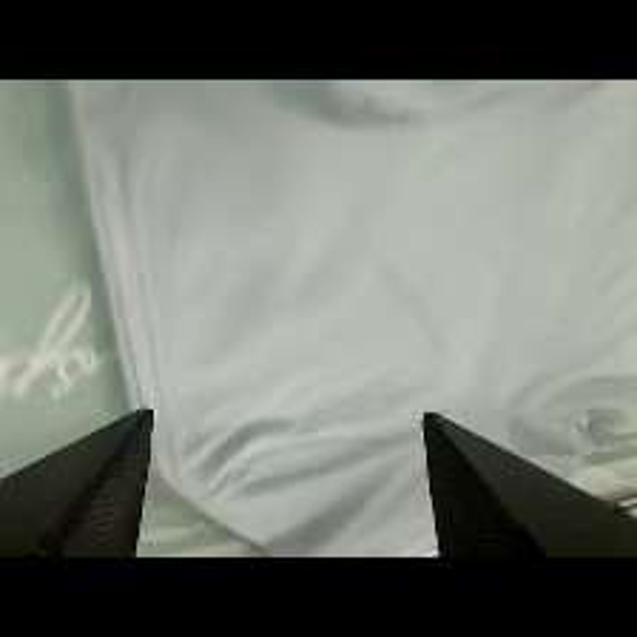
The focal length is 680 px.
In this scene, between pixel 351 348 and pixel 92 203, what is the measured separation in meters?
0.125

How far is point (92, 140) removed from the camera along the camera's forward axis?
0.182 meters

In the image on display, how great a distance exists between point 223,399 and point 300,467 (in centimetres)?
7.4

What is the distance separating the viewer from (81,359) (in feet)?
0.740

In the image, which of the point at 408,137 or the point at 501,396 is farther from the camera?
the point at 501,396

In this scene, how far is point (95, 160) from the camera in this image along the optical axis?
0.185 m

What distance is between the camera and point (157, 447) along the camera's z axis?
0.889 ft

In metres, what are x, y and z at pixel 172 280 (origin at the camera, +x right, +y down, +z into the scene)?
(-0.040, -0.016, 0.220)

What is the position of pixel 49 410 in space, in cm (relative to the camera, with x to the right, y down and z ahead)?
(-8.5, 2.8, 23.5)

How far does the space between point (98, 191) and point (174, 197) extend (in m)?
0.022

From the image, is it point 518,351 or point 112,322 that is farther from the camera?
point 518,351

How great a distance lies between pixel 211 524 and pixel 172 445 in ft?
0.229

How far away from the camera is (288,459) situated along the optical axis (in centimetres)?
31.6

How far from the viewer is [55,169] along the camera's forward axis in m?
0.183

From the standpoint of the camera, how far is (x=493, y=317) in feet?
0.984

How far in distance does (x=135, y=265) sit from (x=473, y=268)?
0.134 metres

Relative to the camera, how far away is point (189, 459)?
0.285 meters

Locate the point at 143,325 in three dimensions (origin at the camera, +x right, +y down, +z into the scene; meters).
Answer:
(-0.051, -0.001, 0.226)

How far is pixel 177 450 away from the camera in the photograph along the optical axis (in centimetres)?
27.8

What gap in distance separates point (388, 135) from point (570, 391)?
222mm

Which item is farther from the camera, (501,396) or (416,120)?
(501,396)
